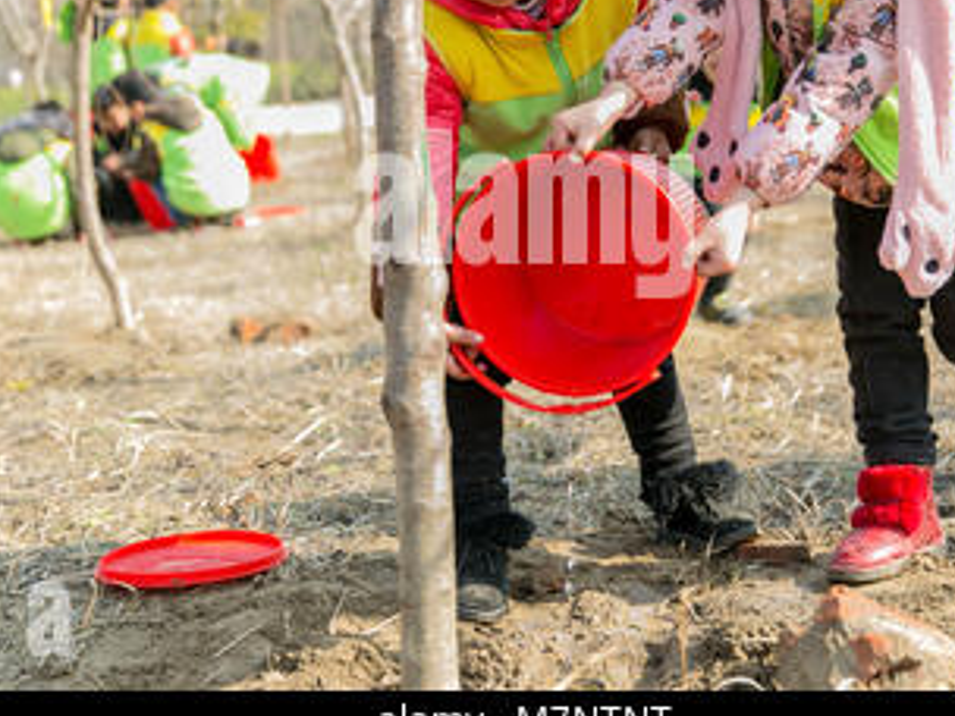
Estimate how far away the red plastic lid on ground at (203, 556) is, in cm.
218.8
